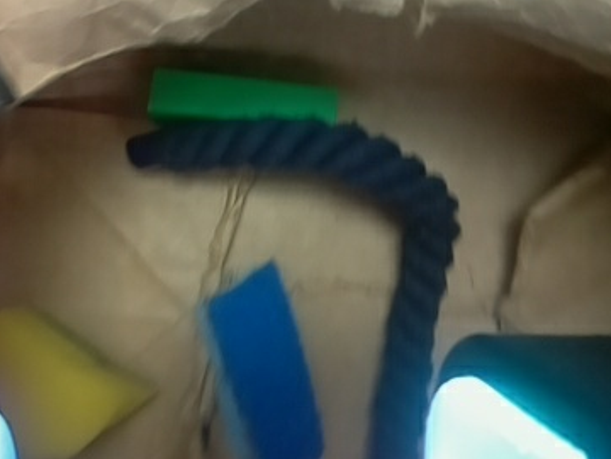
How far apart, point to point, are the green sponge located at column 243, row 96 and point column 211, row 228, in mm? Reply in plain English. The 3D distance between the green sponge located at column 243, row 96 and point column 211, row 228 comes to 53mm.
What is the depth value of the green sponge located at column 243, row 96, in mm? Reply in plain English. From the viewpoint of this photo, the green sponge located at column 243, row 96 is 179mm away.
Depth estimate for point column 36, row 424, please. I need it in mm. Reply in plain English. Point column 36, row 424 has a depth from the camera of 169mm.
How far would I have to move to get from point column 408, row 87 to point column 460, row 186 in a straight line, in mm? Reply in plain English. Measured in 3D, the distance from point column 408, row 87 to point column 460, row 186 is 40mm.
